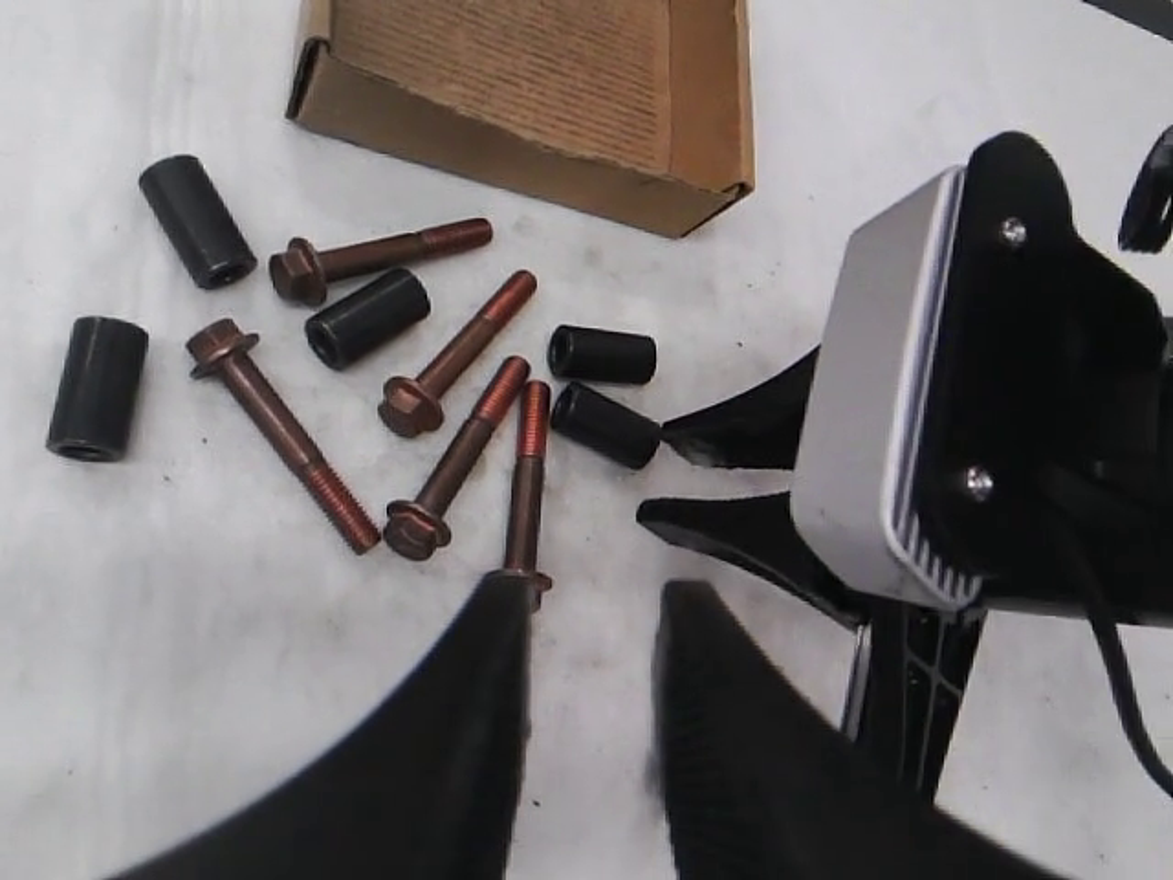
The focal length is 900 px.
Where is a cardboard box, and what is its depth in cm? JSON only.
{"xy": [534, 165], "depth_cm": 29.8}
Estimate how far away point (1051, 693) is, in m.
0.365
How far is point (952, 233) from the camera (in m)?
0.149
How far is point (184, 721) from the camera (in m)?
0.221
